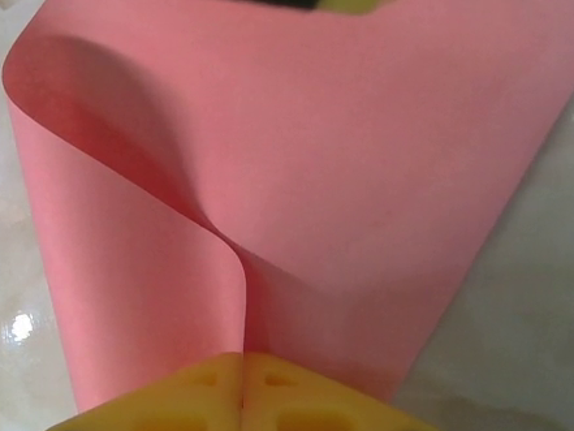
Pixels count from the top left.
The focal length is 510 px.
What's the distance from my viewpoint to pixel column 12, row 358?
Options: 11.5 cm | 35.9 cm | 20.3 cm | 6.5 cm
11.5 cm
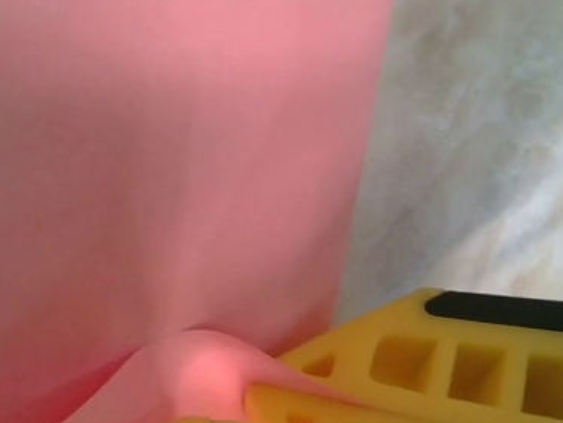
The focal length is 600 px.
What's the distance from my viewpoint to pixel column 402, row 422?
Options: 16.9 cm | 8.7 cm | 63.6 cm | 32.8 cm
8.7 cm
